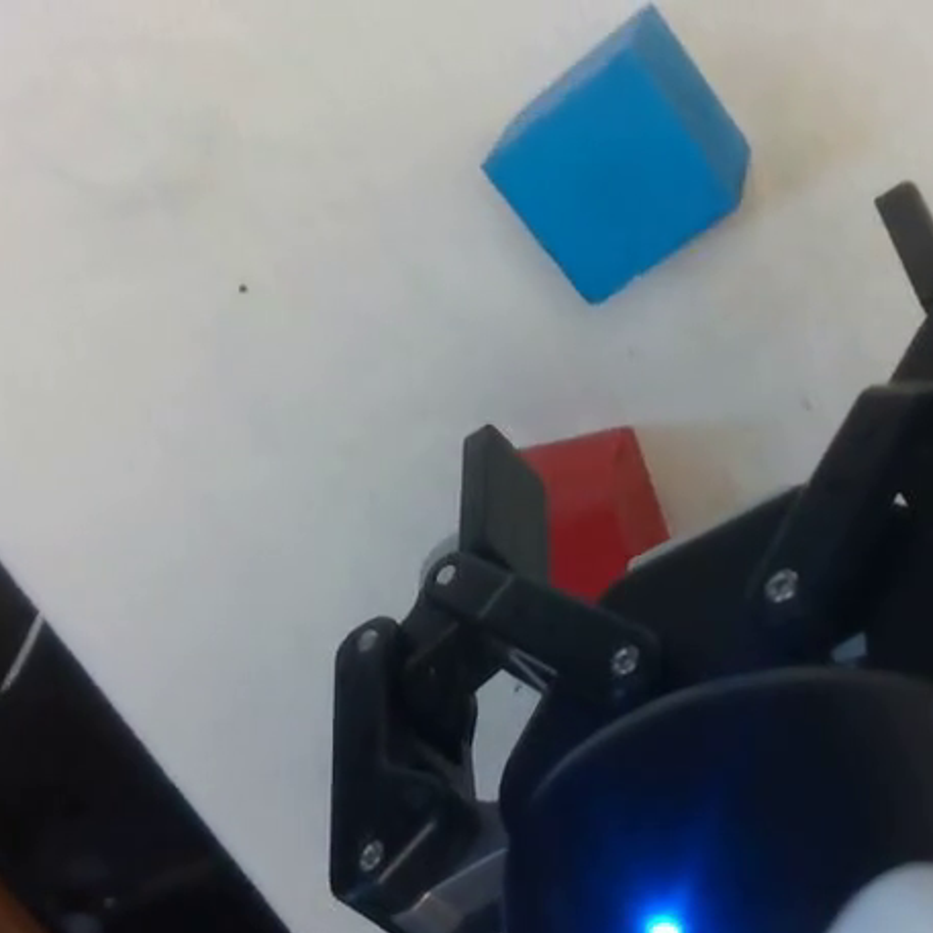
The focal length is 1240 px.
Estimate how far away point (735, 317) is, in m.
0.387
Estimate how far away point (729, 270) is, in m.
0.380
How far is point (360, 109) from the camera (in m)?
0.375
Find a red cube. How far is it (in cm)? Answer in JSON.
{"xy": [595, 511], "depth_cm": 37.8}
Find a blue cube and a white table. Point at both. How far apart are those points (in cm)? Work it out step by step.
Blue cube: pixel (615, 152), depth ≈ 31.6 cm
White table: pixel (199, 266), depth ≈ 41.4 cm
Difference in the image plane ≈ 13.3 cm
Depth difference = 41.4 − 31.6 = 9.8 cm
Straight-line distance = √(difference in the image plane² + depth difference²) = √(13.3² + 9.8²) = 16.5 cm
